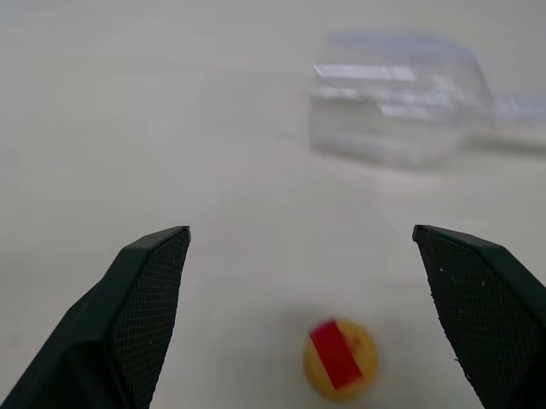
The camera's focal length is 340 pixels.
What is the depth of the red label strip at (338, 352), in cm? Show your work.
Physical size ≈ 1.2 cm
Opposite edges: (322, 361), (349, 348)
Size in the image = √((349 - 322)² + (361 - 348)²) = 30 px
Distance from the camera = focal length · physical size / size in the image = 340 · 1.2 / 30 = 13.6 cm
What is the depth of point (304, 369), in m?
0.13
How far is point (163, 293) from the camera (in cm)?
7.8
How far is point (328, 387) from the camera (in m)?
0.13
